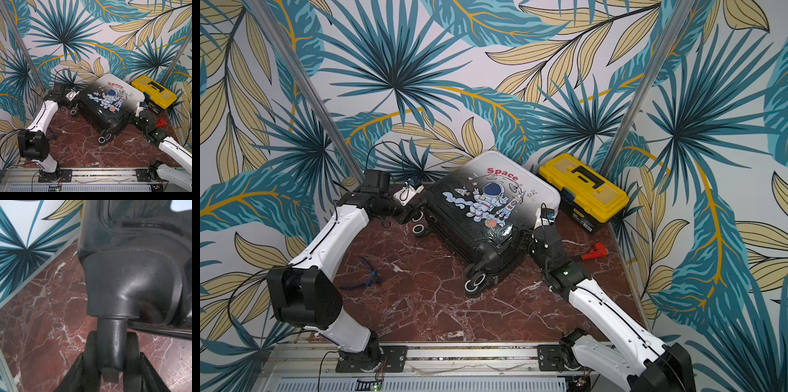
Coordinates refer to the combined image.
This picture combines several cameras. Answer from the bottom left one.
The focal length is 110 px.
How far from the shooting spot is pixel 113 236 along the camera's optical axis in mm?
72

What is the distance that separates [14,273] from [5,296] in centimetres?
9.6

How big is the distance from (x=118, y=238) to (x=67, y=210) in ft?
1.19

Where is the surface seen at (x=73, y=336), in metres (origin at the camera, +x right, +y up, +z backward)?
(-0.060, -0.106, -0.317)

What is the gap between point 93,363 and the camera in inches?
2.93

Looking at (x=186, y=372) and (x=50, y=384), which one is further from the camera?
(x=50, y=384)

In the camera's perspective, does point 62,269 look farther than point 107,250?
Yes

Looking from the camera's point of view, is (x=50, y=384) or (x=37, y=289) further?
(x=37, y=289)

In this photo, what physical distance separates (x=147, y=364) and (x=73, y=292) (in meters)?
0.30

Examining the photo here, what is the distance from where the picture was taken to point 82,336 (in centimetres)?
30.9

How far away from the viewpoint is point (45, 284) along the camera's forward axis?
0.38 metres

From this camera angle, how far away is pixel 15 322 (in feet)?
1.25

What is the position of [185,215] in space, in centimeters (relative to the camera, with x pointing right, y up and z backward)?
(5.4, 4.6, -5.8)

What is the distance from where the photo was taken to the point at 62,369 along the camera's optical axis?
308 mm

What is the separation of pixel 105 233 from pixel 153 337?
0.27 meters

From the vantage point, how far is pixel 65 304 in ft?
1.13

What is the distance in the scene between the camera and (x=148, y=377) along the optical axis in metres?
0.06

